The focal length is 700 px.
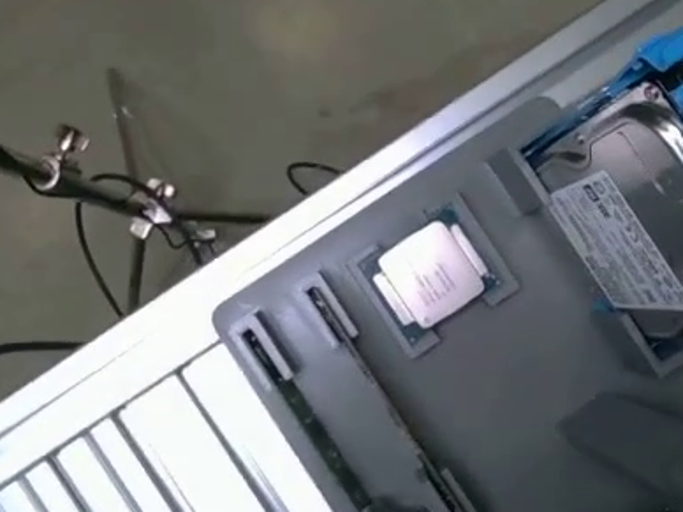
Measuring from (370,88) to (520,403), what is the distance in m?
0.964

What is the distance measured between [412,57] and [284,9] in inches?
9.68

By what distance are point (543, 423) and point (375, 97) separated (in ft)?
3.152

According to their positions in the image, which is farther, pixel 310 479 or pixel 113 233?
pixel 113 233

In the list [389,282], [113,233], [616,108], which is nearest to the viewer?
[616,108]

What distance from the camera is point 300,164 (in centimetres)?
121.5

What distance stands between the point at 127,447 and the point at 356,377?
122mm

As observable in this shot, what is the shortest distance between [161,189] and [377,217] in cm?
54.5

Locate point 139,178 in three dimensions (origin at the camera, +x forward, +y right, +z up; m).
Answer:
(1.215, -0.353, 0.135)

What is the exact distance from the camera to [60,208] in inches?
48.15

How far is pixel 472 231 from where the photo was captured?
33.9cm

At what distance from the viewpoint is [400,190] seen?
1.155 ft

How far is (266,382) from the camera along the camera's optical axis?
12.50 inches

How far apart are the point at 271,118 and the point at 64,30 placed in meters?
0.406

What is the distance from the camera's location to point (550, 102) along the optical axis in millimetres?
354

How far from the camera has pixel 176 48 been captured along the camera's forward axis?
123.8 centimetres

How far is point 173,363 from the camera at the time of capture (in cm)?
35.3

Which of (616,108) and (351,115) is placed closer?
(616,108)

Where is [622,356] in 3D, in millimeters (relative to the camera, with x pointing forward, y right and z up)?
(342, 139, -50)

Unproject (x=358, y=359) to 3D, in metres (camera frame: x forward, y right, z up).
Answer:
(0.327, 0.008, -0.049)

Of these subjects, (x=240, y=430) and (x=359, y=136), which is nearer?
(x=240, y=430)

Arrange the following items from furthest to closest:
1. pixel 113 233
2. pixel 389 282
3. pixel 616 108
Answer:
pixel 113 233
pixel 389 282
pixel 616 108

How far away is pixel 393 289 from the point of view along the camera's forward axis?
336 mm
